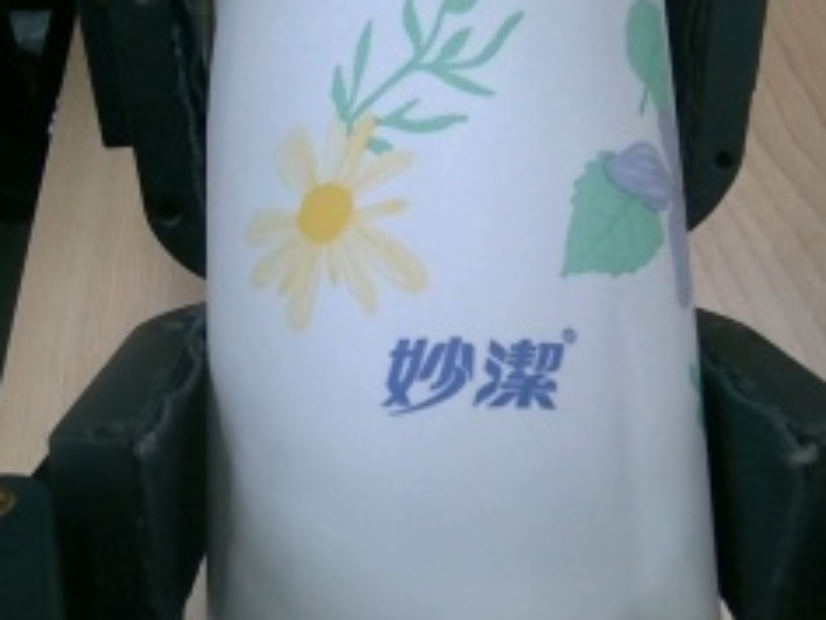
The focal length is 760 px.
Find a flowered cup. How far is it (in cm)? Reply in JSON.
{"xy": [460, 485], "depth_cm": 6.5}
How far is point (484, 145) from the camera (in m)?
0.07
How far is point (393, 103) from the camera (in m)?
0.07
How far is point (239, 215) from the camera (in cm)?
7.3
